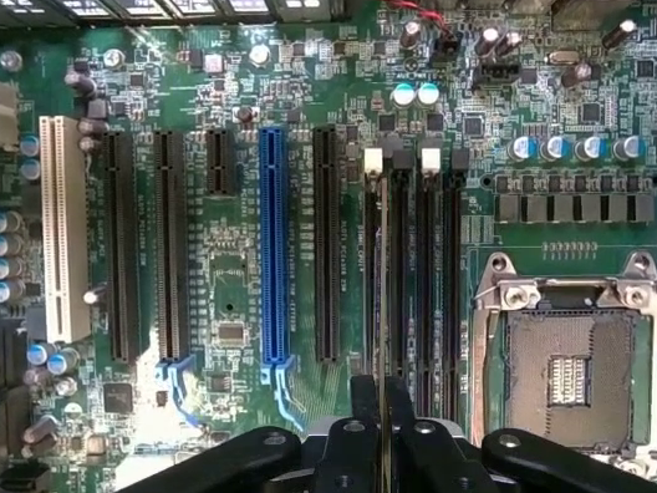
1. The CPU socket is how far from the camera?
191 millimetres
